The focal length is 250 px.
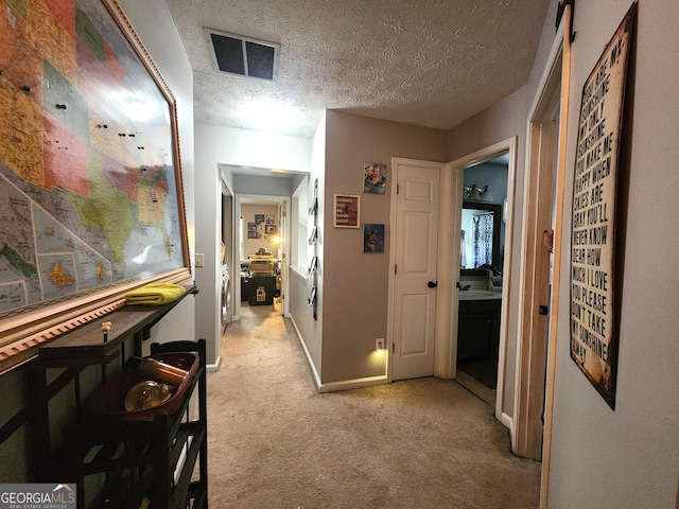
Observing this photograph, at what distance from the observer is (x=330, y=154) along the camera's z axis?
2182 millimetres

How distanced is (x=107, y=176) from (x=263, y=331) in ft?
11.0

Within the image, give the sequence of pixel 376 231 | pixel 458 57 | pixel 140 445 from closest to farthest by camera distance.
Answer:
pixel 140 445 < pixel 458 57 < pixel 376 231

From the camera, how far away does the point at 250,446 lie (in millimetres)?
1642

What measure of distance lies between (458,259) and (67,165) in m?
2.65

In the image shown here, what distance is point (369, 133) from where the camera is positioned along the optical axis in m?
2.29

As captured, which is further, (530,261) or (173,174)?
(530,261)

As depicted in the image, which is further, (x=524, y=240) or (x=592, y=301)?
(x=524, y=240)

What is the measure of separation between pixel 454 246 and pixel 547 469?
5.87 feet

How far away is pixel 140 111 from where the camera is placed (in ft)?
3.03

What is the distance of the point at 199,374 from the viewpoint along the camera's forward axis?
1042mm

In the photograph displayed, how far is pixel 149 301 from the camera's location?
2.47 feet

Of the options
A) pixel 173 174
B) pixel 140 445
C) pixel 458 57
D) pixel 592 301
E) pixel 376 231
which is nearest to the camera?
pixel 592 301

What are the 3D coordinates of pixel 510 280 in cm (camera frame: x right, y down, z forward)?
(121, 18, 178)

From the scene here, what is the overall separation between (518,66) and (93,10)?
6.76ft

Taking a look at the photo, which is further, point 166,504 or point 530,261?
point 530,261

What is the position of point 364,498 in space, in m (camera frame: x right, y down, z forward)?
(0.13, 1.27, 1.32)

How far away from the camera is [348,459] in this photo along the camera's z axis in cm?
156

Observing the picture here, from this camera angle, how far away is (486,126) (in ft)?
6.75

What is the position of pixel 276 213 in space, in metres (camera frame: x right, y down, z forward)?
(-1.70, -1.10, 6.84)

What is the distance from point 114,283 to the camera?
0.73 m

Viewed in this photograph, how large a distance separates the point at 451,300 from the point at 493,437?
1099mm

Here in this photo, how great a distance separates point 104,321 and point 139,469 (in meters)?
0.74
